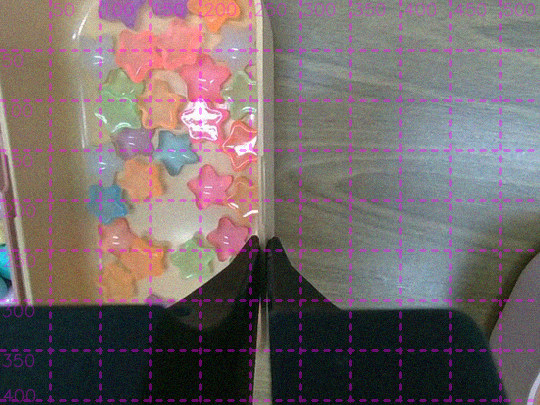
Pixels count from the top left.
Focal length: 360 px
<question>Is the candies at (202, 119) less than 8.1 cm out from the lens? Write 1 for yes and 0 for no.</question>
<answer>0</answer>
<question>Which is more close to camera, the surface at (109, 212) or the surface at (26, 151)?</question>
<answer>The surface at (26, 151).</answer>
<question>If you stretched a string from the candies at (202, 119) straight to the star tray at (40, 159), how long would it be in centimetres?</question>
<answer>7.5 cm.</answer>
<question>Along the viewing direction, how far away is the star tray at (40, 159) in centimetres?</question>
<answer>16.1 cm.</answer>
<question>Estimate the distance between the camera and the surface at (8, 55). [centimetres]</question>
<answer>14.6 cm.</answer>
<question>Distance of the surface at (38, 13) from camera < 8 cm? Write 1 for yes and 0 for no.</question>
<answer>0</answer>
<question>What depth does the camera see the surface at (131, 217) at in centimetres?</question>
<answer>18.3 cm.</answer>
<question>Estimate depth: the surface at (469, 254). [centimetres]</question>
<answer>17.0 cm.</answer>
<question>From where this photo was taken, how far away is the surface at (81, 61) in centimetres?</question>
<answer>16.9 cm.</answer>
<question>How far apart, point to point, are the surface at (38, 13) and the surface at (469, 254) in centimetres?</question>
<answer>22.4 cm.</answer>
